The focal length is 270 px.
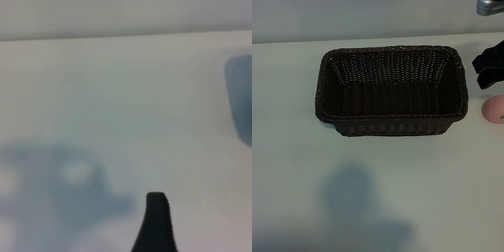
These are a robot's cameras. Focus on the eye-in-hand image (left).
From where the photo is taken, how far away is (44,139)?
0.48 m

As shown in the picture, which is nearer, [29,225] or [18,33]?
[29,225]

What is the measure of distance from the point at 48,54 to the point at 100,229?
1.252ft

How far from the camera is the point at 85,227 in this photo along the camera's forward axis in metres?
0.41

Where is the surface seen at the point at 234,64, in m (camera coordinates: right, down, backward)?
(0.225, -0.127, -0.568)

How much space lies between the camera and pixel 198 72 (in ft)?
1.82

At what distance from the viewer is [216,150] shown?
1.533ft

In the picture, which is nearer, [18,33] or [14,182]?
[14,182]

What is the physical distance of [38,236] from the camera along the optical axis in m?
0.40

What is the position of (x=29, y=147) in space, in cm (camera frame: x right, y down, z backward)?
(-16.7, 3.7, -46.8)

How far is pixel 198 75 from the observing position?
21.74 inches

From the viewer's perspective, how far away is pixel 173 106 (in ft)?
1.68

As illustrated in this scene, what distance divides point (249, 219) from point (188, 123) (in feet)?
0.58

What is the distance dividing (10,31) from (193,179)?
20.43 inches

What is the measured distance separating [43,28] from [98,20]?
130 mm

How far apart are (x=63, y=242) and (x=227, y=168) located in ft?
0.92

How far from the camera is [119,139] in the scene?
0.48 m

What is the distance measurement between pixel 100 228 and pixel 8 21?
49.0 centimetres

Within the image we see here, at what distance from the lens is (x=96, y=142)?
18.59 inches

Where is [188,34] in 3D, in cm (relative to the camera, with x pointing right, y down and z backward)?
(14.1, -20.7, -61.6)
